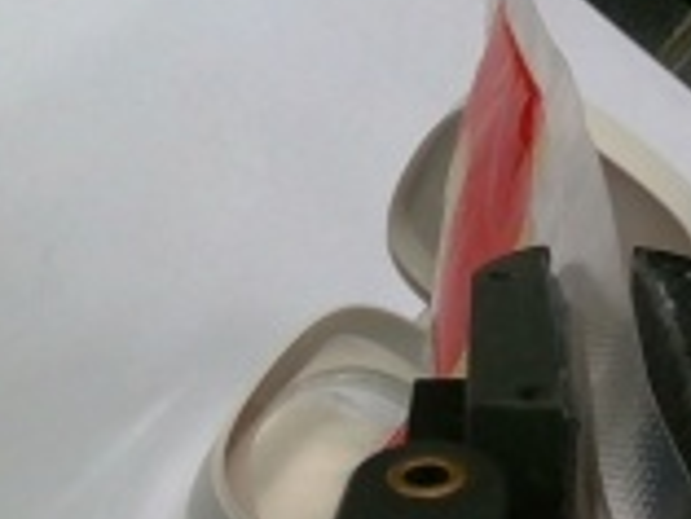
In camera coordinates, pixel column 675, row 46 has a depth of 130.9cm.
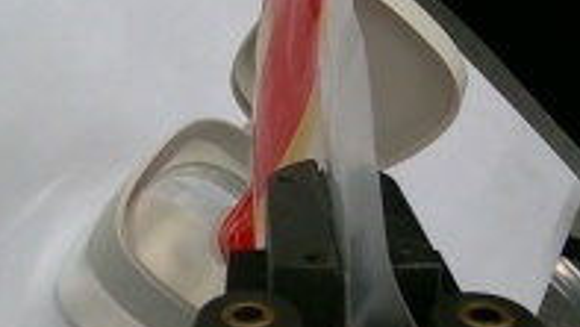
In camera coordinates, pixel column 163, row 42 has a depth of 37.5cm.
